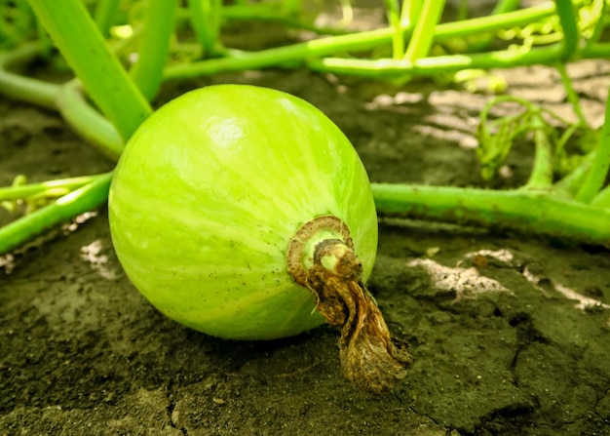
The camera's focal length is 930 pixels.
Operator: Depth comparison between the green plant stalk seen at (437,63) and the brown withered stem seen at (348,307): which is farther?
Robot: The green plant stalk
Operator: How much larger is the depth of point (401,293) than that of the unripe pumpkin seen at (254,225)? No need to be exact. Write numbers in words.
Robot: Ninety-three millimetres
Operator: Which of the two, point (589,280) or point (177,216), is further from the camera?
Robot: Point (589,280)
Operator: Give me the depth of point (146,138). No need to be exact. Write numbers in words.
Robot: Three hundred sixty millimetres
